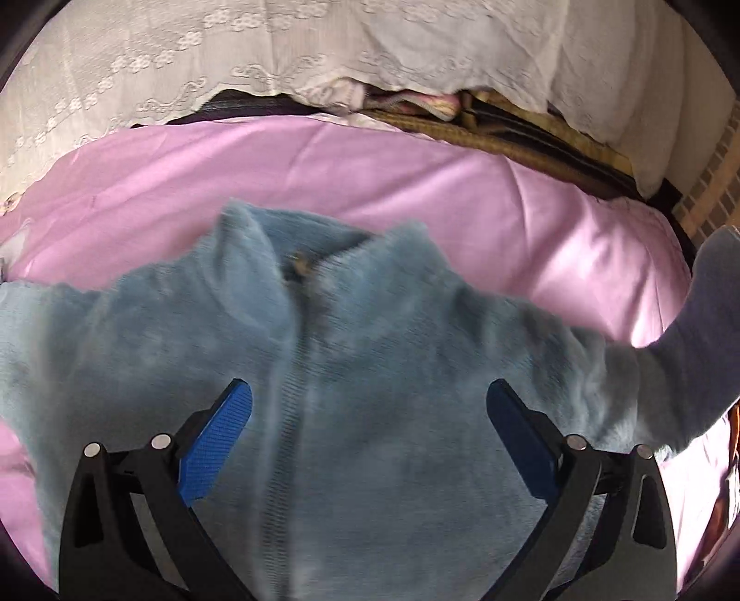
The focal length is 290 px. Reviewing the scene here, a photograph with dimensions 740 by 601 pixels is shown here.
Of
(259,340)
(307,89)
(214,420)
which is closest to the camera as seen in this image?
(214,420)

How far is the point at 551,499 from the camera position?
50 mm

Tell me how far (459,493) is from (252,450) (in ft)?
0.33

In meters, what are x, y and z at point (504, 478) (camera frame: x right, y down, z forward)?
(0.070, 0.090, 0.113)

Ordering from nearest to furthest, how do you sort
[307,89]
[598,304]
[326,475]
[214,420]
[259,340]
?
[214,420], [326,475], [259,340], [598,304], [307,89]

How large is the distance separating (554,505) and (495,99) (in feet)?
1.72

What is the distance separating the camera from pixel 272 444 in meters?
0.11

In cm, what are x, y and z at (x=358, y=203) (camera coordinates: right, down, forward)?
(-0.9, -9.2, 25.2)

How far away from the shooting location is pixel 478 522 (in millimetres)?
99

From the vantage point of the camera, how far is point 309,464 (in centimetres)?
11.0

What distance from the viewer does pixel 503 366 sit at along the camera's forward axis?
154 mm

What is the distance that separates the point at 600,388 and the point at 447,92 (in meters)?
0.45

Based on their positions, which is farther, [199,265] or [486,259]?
[486,259]

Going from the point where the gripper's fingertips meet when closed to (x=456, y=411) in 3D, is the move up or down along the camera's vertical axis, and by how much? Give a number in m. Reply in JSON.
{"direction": "down", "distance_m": 0.021}

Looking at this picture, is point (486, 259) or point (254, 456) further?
point (486, 259)

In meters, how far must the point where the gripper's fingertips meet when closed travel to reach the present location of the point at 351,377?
0.01

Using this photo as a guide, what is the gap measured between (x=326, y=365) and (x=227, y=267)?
80mm

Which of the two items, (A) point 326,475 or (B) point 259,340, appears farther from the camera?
(B) point 259,340

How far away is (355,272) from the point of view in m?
0.16

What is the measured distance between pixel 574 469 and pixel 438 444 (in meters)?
0.08

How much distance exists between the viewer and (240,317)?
0.15 metres

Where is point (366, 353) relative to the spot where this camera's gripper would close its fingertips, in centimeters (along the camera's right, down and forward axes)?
(-0.1, -0.8, 1.9)

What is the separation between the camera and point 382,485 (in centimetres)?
10.8

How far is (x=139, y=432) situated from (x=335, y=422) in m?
0.11

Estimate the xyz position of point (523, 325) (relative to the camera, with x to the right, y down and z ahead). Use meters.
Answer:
(0.106, 0.015, 0.173)

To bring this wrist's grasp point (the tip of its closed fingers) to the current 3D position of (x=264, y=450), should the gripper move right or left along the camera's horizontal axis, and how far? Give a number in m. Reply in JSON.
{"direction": "left", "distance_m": 0.047}

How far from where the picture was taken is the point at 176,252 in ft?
0.66
